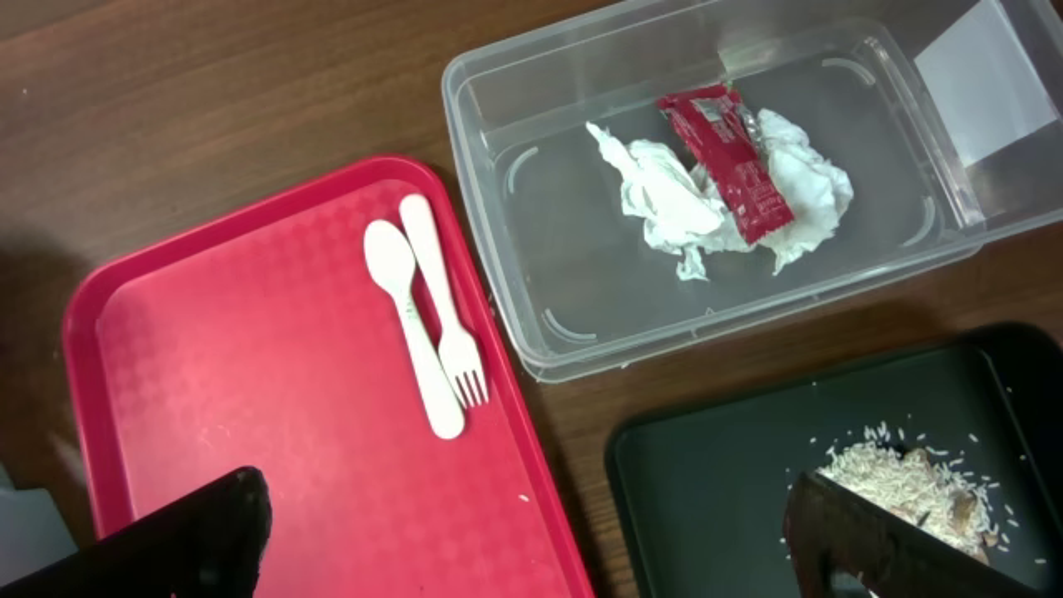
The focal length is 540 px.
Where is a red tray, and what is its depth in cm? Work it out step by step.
Pixel: (284, 417)
Edges: (95, 519), (510, 367)
Span in pixels = √((510 − 95)² + (519 − 367)²) = 442 px
Physical span ≈ 30.1 cm
Distance = focal length × physical span ÷ span in pixels = 540 × 30.1 ÷ 442 = 36.8 cm
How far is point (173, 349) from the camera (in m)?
0.394
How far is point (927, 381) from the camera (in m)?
0.341
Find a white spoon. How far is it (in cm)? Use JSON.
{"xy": [407, 316], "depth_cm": 36.9}
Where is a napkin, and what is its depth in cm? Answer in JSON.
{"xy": [698, 191], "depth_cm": 34.5}
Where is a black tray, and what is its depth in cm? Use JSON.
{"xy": [715, 484], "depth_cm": 34.1}
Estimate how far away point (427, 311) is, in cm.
37.7
